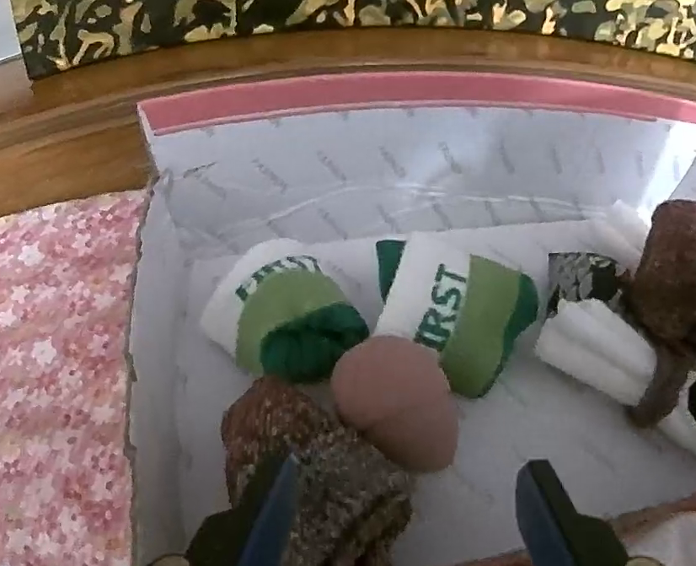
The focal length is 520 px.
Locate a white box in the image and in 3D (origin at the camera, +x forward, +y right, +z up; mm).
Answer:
(424, 182), at (236, 35, 47)

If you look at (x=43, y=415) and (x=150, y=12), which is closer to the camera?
(x=43, y=415)

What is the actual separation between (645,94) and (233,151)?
0.607ft

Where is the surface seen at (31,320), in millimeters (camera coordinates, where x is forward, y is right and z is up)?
(220, -157, -14)

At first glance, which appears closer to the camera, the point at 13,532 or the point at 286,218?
the point at 13,532

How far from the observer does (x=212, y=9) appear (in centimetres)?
22.2

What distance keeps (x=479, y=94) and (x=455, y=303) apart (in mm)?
88

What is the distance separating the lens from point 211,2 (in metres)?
0.219

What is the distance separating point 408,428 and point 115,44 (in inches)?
8.91

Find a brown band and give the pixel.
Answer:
[663,388]

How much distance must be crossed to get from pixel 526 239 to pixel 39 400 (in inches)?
9.80

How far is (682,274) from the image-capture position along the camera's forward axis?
6.40 inches

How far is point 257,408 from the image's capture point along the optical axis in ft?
0.501

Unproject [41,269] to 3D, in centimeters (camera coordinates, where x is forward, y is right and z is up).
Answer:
(22.2, -15.2, 1.0)

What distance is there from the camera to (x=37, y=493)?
16.9cm

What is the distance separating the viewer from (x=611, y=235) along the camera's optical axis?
0.252 metres

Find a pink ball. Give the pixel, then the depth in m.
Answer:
(399, 402), 0.160 m

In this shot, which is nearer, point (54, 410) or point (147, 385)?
point (147, 385)

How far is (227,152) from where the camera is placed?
0.662ft

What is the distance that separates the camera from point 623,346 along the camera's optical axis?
0.577 ft
